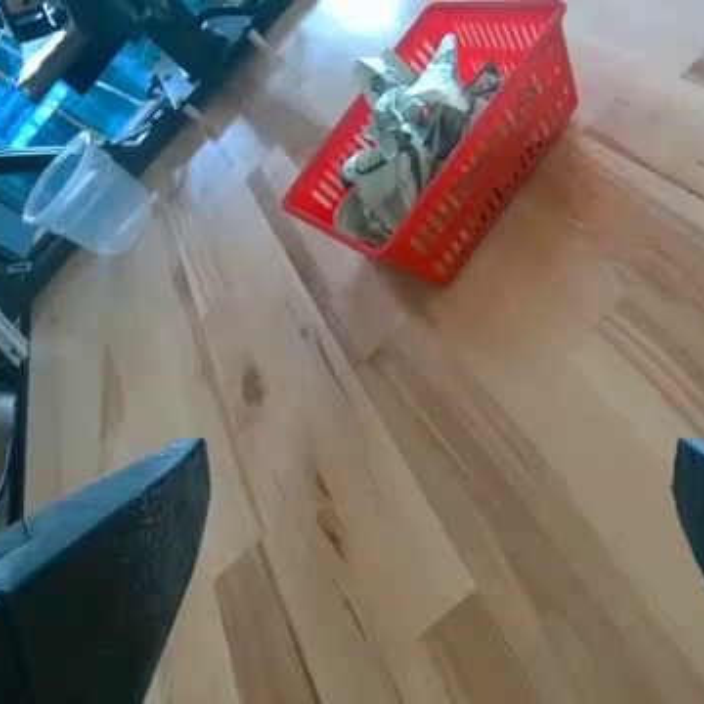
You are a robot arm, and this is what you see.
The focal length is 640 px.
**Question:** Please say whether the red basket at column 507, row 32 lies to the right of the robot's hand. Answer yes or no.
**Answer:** yes

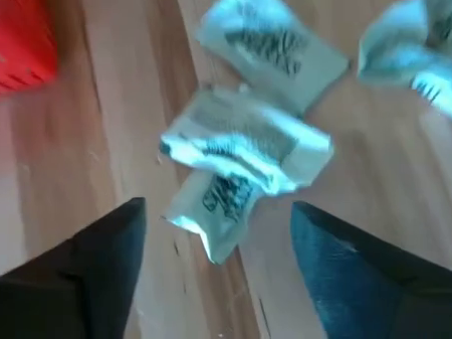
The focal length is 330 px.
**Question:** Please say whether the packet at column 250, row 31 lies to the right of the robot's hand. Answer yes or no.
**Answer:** yes

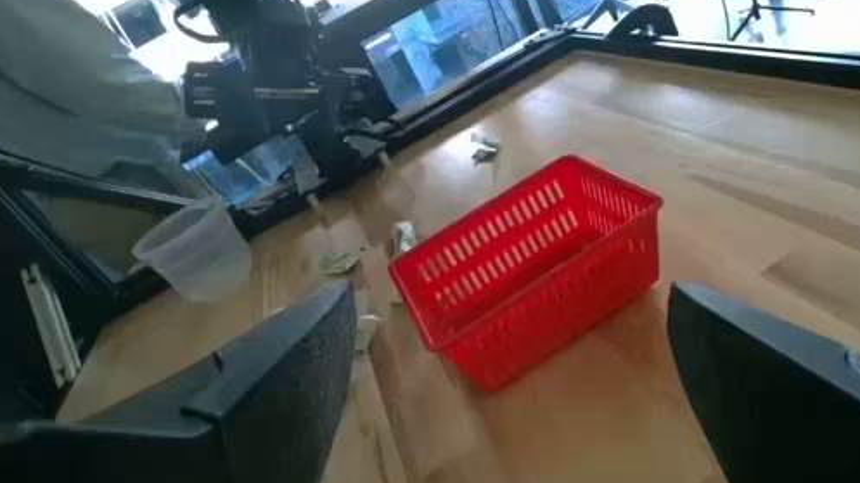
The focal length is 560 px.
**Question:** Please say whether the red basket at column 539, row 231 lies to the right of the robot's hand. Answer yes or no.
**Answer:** yes

